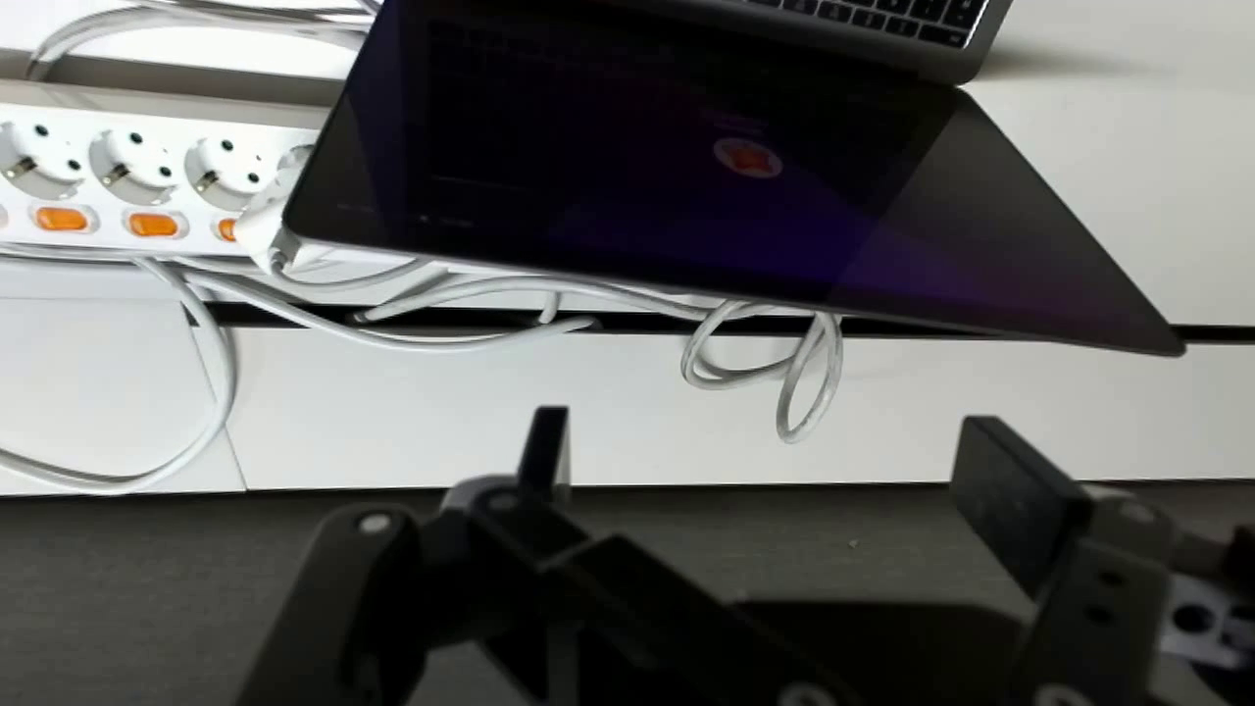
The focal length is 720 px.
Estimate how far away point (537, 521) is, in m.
0.110
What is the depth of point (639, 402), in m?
0.531
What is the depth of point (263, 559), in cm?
54.0
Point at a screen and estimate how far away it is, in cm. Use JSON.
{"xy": [627, 176], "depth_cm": 25.3}
